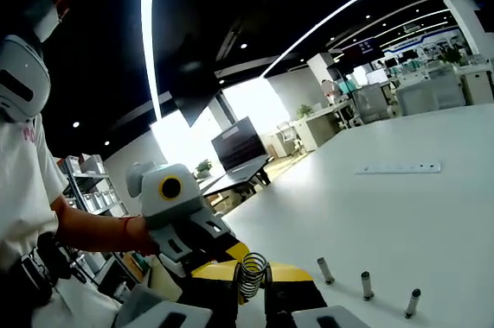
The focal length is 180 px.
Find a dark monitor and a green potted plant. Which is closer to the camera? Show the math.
Dark monitor: at (237, 145), depth ≈ 103.7 cm
Green potted plant: at (202, 168), depth ≈ 325.0 cm
Comparison: 103.7 < 325.0
Answer: dark monitor
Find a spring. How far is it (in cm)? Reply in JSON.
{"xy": [251, 280], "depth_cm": 10.0}
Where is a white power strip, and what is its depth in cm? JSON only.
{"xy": [381, 168], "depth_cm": 44.8}
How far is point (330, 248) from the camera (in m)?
0.315
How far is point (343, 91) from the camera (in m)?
3.255
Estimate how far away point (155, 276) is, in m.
1.950
